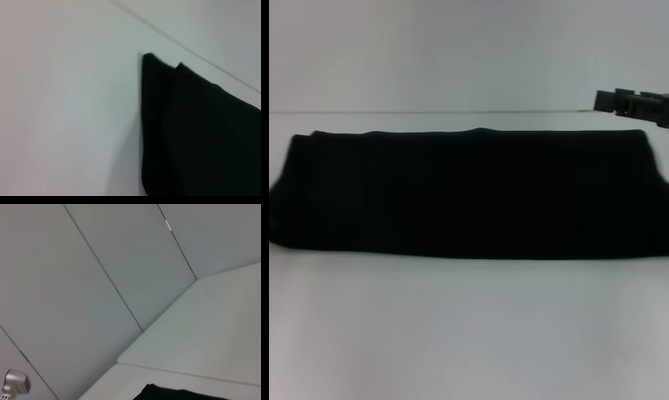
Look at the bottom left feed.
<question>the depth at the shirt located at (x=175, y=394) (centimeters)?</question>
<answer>54.0 centimeters</answer>
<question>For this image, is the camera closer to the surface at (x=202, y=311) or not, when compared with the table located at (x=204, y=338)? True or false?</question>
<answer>false</answer>
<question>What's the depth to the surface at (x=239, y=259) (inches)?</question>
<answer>38.6 inches</answer>
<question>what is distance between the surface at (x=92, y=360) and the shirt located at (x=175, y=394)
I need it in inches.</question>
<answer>16.8 inches</answer>
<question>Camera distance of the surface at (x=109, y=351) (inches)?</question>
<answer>36.8 inches</answer>
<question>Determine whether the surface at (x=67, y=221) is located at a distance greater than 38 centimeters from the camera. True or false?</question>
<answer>true</answer>
